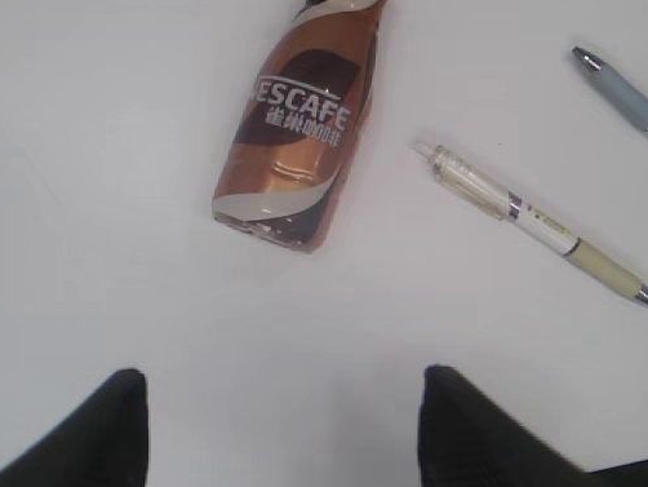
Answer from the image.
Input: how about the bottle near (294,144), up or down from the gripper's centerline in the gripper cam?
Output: up
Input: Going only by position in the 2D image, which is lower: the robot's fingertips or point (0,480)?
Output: point (0,480)
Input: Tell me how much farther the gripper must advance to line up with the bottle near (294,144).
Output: about 0.18 m
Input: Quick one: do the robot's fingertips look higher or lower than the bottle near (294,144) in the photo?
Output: lower
